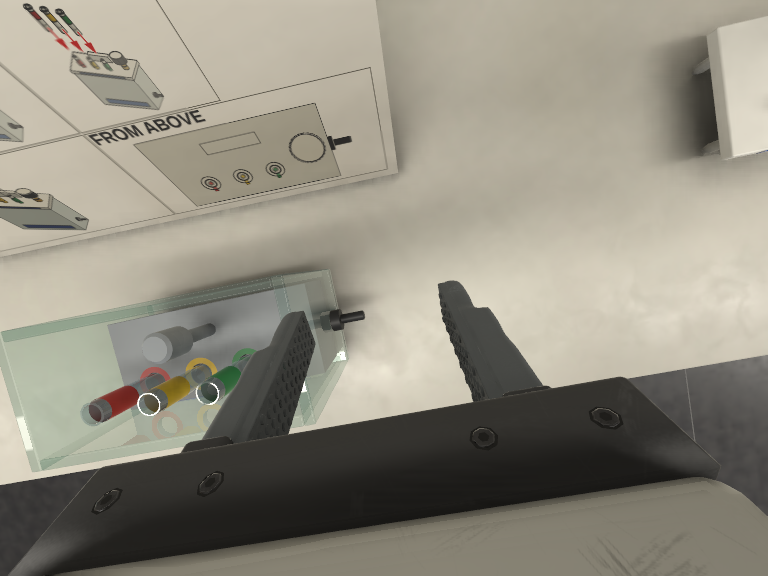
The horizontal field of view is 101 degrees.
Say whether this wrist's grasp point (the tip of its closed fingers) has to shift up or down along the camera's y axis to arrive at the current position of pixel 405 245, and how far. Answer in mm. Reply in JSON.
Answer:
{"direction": "up", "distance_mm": 53}

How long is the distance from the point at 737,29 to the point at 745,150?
88mm

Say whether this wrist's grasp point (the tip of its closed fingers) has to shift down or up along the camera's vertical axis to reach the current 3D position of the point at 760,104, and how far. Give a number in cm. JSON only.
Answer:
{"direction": "up", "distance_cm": 15.1}

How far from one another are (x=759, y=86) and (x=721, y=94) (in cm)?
2.4

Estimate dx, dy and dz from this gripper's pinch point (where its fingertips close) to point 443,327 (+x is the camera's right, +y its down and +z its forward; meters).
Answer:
(0.062, 0.025, 0.149)

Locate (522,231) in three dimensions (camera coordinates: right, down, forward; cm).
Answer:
(12.7, -5.2, 29.0)

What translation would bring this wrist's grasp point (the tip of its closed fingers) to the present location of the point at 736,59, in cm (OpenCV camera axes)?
(26.7, -18.3, 8.3)

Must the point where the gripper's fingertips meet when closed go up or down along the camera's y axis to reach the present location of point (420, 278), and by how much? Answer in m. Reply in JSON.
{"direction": "up", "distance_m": 0.022}

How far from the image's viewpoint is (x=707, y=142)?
27.6 cm

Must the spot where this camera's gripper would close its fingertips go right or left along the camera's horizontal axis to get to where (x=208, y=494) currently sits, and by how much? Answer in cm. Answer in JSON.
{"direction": "left", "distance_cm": 2.7}

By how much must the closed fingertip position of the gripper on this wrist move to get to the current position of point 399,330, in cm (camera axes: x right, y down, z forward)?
(2.0, 2.8, 15.2)

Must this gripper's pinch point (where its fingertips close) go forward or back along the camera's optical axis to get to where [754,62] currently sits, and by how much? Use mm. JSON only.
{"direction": "forward", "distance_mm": 82}

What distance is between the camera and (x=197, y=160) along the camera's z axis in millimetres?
246

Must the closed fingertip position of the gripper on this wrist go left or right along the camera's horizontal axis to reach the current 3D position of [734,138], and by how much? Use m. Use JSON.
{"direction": "right", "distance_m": 0.271}

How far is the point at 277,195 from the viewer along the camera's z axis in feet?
0.952

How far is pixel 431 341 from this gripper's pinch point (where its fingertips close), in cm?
16.4

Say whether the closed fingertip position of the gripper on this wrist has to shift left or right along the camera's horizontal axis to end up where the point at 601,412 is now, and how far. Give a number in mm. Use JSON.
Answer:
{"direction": "right", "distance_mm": 42}

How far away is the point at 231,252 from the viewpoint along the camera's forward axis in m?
0.306

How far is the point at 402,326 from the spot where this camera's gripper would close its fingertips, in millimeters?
155
